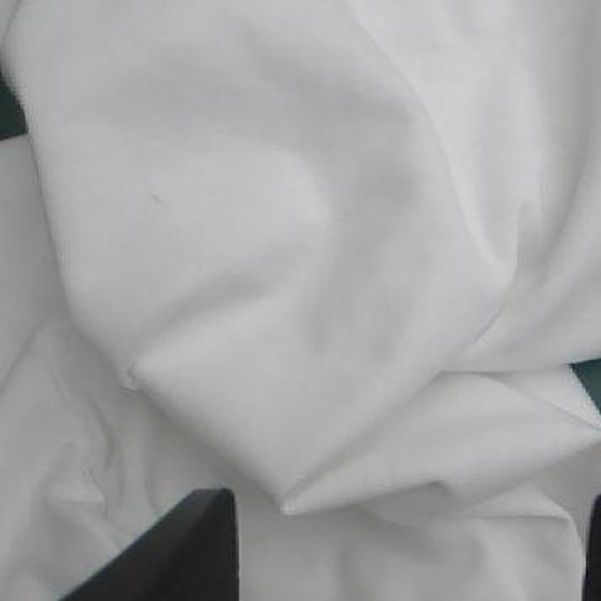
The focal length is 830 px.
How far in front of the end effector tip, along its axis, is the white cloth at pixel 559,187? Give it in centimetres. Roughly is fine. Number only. 14
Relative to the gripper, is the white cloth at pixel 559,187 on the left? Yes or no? No
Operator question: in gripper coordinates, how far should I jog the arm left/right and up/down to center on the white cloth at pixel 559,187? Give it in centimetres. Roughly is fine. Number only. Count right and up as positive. 4, 3
